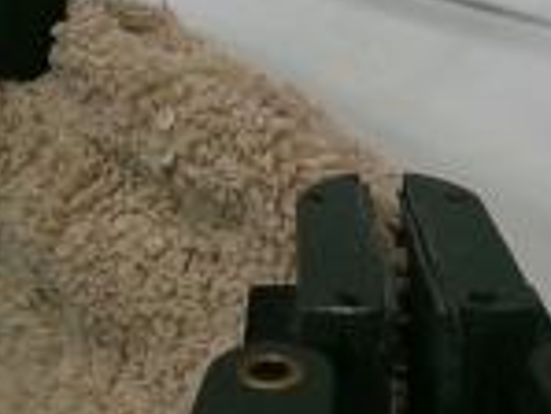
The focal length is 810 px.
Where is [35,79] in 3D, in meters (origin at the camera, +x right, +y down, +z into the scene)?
(-0.049, -0.026, 0.166)

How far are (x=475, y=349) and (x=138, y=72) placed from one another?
3.87 inches

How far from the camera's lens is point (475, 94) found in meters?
0.23

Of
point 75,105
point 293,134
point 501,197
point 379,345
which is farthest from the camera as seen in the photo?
point 501,197

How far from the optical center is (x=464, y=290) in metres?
0.08

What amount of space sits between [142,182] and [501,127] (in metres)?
0.11

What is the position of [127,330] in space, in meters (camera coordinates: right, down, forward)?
(-0.029, 0.025, 0.164)

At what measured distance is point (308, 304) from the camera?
77 mm

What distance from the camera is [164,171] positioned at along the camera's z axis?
0.487ft

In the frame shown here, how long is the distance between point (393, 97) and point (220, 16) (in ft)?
0.27

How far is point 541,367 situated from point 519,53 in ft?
0.62

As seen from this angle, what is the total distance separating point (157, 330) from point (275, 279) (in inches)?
1.32

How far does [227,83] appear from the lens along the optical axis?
153 mm

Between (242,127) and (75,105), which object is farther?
(75,105)

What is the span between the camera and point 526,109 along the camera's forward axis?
0.23 m

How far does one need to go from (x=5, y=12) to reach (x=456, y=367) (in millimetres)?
116

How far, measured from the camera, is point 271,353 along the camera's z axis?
73mm

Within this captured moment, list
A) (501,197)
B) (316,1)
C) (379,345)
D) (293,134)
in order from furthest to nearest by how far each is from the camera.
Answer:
(316,1) > (501,197) > (293,134) > (379,345)

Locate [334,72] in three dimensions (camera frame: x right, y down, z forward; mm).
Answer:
(19, -44, 258)

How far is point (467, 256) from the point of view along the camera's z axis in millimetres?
85

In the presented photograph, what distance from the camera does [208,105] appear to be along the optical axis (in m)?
0.14

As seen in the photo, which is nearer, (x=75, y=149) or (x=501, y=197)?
(x=75, y=149)
